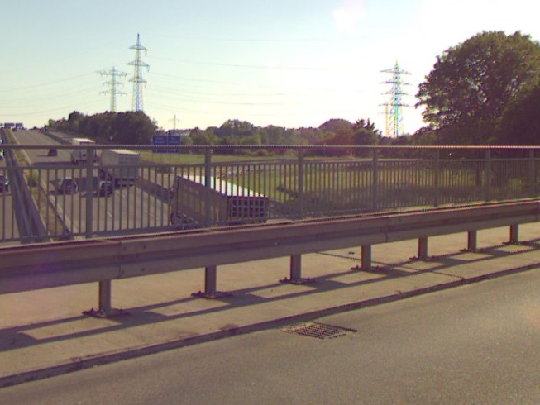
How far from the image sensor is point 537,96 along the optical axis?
83.9m

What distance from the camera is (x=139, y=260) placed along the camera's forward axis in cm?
683

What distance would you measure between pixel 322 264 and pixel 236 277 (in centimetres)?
146

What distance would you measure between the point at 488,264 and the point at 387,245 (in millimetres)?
1643

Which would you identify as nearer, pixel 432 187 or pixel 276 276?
pixel 276 276

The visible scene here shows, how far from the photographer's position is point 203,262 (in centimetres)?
741

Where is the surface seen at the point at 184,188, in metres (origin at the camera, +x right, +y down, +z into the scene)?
(-1.29, -0.21, 12.30)

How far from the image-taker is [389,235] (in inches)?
383

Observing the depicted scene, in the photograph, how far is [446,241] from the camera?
41.4ft

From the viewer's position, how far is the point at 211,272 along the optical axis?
911 cm

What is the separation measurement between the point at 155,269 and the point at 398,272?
12.2 ft

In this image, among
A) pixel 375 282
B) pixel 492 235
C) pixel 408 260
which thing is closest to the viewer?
pixel 375 282

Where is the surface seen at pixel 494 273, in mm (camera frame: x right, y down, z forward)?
(2596, 782, 10426)

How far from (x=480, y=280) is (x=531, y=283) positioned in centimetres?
53

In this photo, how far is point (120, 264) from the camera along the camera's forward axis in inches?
261

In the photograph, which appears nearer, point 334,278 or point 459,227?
point 334,278

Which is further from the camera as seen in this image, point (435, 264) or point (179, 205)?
point (179, 205)

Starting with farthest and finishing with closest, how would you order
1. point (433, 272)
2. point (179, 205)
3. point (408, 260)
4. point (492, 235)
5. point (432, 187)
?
point (432, 187) > point (492, 235) > point (179, 205) > point (408, 260) > point (433, 272)

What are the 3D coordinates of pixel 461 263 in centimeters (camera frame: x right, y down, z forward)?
(226, 69, 1061)

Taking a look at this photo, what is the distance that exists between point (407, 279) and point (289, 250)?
162 cm

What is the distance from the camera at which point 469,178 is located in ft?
62.7

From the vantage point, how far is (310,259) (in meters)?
10.4

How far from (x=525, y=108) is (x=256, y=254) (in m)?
81.3
